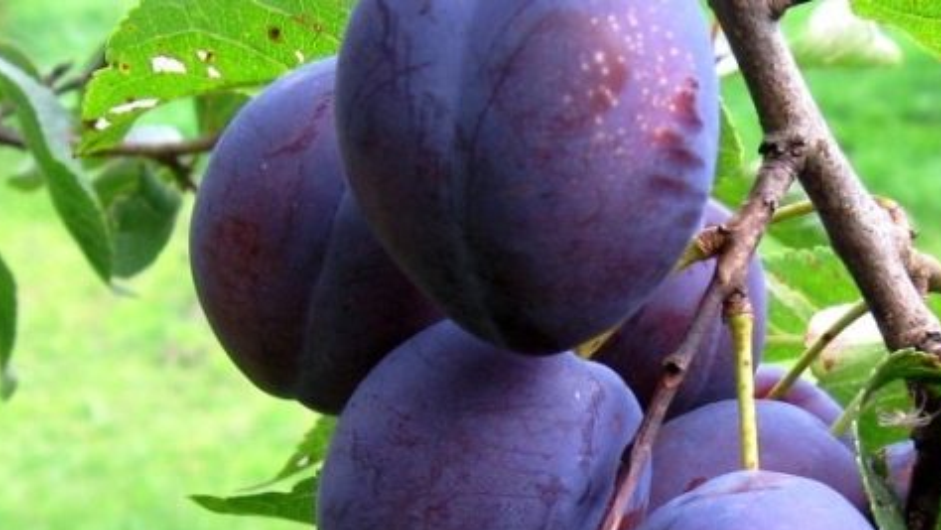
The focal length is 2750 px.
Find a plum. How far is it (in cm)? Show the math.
Pixel: (296, 251)
Opposite edges: (261, 92), (332, 409)
Size in the image = sqrt((332 - 261)^2 + (409 - 92)^2) = 325 px
Real size: about 4.3 cm
Distance = focal length * real size / size in the image = 2750 * 4.3 / 325 = 36.4 cm
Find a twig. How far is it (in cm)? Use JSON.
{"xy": [672, 380], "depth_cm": 34.0}
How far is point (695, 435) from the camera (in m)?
0.361
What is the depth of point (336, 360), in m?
0.364
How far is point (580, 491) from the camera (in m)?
0.344
